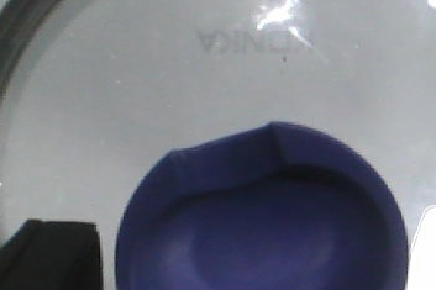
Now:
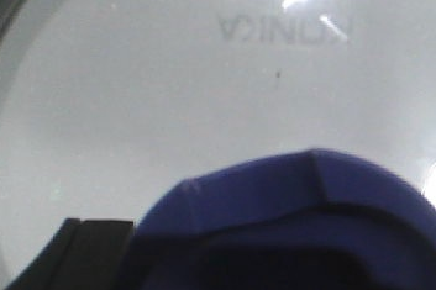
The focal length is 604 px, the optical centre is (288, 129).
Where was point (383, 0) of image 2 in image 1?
[338, 20]
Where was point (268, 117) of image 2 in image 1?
[242, 120]
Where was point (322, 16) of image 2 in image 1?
[287, 33]
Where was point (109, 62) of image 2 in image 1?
[107, 72]
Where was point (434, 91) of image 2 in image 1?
[383, 98]
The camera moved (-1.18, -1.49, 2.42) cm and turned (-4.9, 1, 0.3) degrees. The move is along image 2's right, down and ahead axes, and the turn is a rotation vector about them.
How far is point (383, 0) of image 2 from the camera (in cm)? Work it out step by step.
Match in image 1: (338, 20)
Lens distortion: small
Corrected for the turn = (338, 20) rotated by (4.9, -1, -0.3) degrees = (328, -34)
Parallax in x = 328 - 383 = -55 px
Pixels from centre = 328 - 288 = 40 px
Depth = (focal length * move right - pixels from centre * move ahead) / parallax = (604 * (-1.18) - 40 * 2.42) / (-55) = (-712.72 - 96.8) / (-55) = -809.52 / (-55) = 14.7 cm
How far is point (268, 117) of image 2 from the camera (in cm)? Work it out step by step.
Match in image 1: (242, 120)
Lens distortion: small
Corrected for the turn = (242, 120) rotated by (4.9, -1, -0.3) degrees = (231, 68)
Parallax in y = 68 - 117 = -49 px
Pixels from centre = 68 - 129 = -61 px
Depth = (focal length * move down - pixels from centre * move ahead) / parallax = (604 * (-1.49) - (-61) * 2.42) / (-49) = (-899.96 - (-147.62)) / (-49) = -752.34 / (-49) = 15.4 cm
